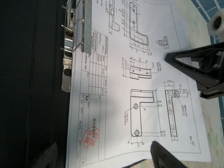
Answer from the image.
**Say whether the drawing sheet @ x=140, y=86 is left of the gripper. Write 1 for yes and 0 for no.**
0

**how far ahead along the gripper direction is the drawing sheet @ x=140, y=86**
about 4 inches

